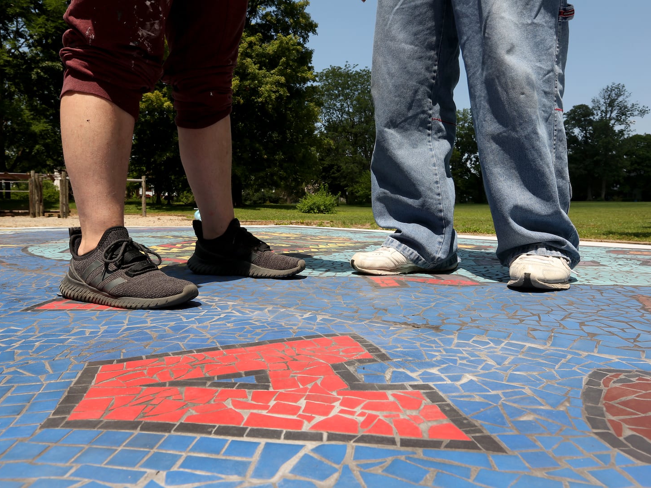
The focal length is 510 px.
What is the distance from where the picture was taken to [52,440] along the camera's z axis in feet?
2.12

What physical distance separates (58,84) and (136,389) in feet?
86.8

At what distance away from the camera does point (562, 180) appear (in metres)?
2.16

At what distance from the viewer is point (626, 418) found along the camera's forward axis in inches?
29.0

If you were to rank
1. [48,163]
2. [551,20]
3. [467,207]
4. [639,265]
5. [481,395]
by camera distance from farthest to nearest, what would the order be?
[467,207]
[48,163]
[639,265]
[551,20]
[481,395]

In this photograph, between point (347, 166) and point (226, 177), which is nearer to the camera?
point (226, 177)

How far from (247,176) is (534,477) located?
958 inches

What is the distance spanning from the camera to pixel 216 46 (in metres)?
1.94

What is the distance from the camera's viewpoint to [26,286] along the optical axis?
5.72ft

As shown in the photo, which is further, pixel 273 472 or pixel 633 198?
pixel 633 198

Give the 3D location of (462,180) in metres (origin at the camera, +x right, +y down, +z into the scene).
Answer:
(15.83, -7.34, 58.93)

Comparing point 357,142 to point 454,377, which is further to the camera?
point 357,142

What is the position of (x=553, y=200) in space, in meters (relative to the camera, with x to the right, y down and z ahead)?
(0.88, -0.17, 1.97)

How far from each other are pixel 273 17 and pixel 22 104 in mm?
12427

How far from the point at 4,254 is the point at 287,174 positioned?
23213 mm

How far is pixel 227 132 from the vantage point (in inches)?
83.2

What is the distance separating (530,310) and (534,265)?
0.41 metres

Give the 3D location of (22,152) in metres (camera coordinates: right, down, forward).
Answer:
(-14.51, -4.39, 24.07)

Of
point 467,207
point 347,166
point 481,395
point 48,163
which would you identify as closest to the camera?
point 481,395

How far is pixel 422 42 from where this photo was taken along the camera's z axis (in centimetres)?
229

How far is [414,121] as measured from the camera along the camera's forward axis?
2339 millimetres

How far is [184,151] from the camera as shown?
2.09m

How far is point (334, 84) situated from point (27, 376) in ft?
151
